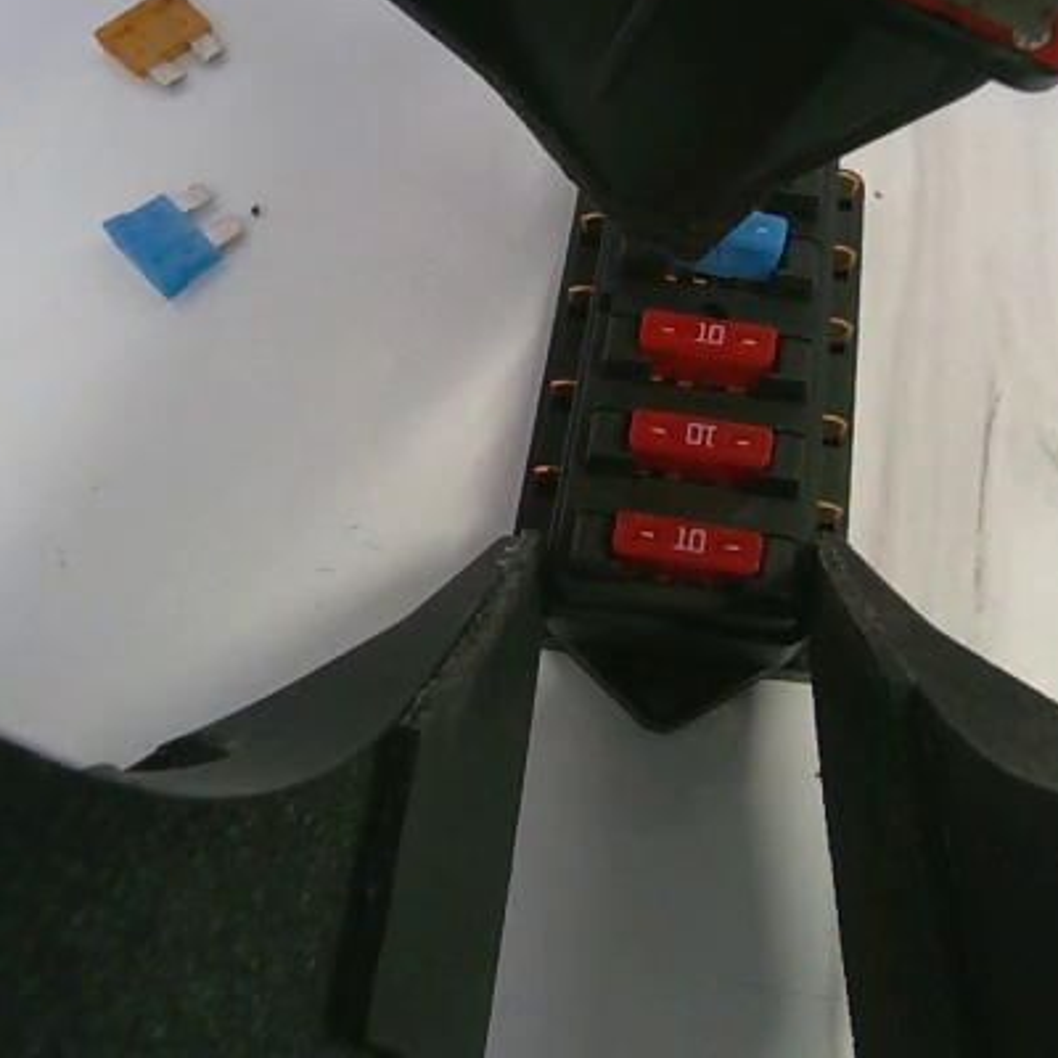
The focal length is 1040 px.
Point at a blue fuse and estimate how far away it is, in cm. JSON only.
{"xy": [160, 236], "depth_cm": 18.5}
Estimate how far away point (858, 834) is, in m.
0.10
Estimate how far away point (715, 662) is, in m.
0.15
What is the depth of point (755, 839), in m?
0.15
